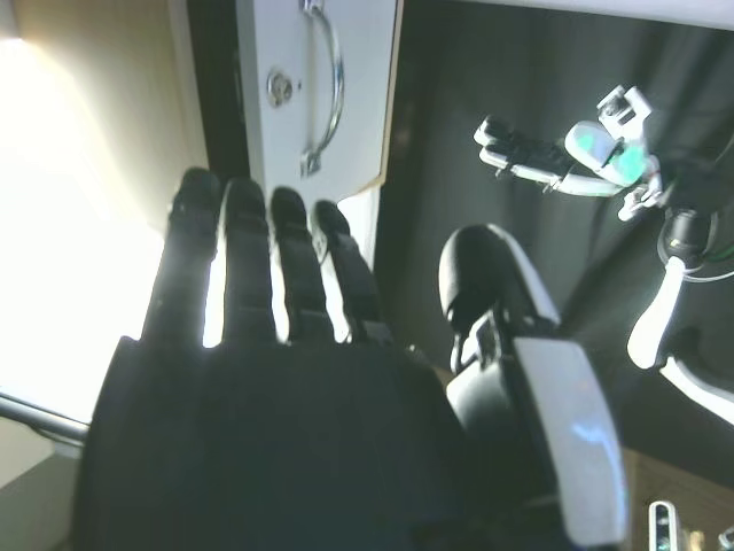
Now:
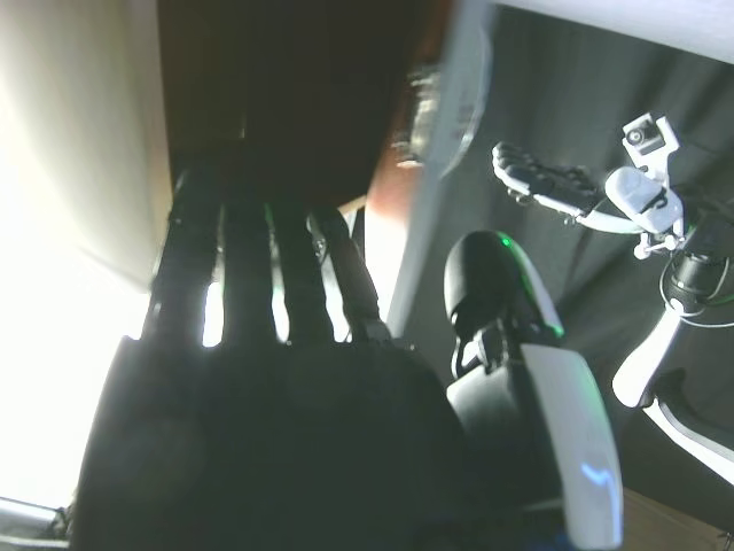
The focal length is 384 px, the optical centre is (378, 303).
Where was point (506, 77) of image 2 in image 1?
[506, 71]
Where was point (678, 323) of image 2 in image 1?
[681, 280]
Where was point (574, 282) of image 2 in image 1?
[595, 259]
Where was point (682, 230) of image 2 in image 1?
[660, 185]
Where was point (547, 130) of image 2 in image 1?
[551, 115]
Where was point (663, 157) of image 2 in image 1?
[639, 124]
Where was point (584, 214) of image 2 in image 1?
[561, 179]
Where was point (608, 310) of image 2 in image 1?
[633, 284]
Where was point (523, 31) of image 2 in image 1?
[517, 26]
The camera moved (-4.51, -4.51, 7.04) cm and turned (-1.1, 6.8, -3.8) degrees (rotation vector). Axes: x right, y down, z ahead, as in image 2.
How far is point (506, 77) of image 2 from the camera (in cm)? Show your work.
In image 1: (506, 71)
Lens distortion: small
Without the rotation = (506, 71) rotated by (1.1, -6.8, 3.8) degrees = (473, 76)
Disparity in x = 473 - 506 = -33 px
Pixels from centre = 473 - 378 = 95 px
Depth = (focal length * move right - pixels from centre * move ahead) / disparity = (384 * (-4.51) - 95 * 7.04) / (-33) = (-1731.84 - 668.8) / (-33) = -2400.64 / (-33) = 72.7 cm
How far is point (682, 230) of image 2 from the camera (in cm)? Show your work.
In image 1: (660, 185)
Lens distortion: too large to triangulate
Estimated depth ≈ 41.1 cm
